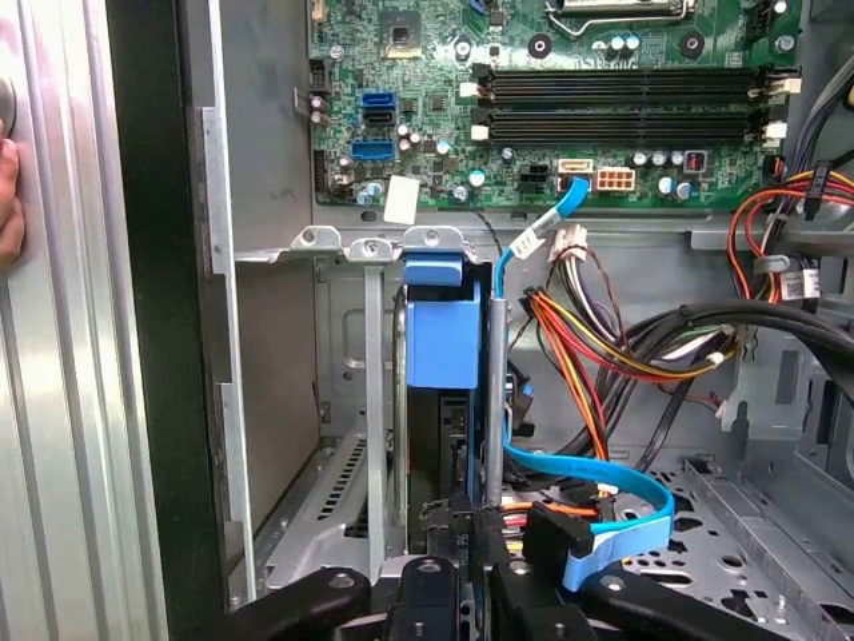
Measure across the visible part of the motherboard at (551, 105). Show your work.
True size ≈ 23.7 cm
Opposite edges: (308, 105), (786, 105)
Apparent size = 786 - 308 = 478 px
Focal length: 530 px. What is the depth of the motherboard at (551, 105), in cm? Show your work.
Distance from the camera = focal length * true size / apparent size = 530 * 23.7 / 478 = 26.3 cm
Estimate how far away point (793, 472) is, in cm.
25.8
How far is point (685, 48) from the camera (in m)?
0.26
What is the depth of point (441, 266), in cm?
14.9
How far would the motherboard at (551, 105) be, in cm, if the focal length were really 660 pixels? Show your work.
Distance from the camera = focal length * true size / apparent size = 660 * 23.7 / 478 = 32.7 cm
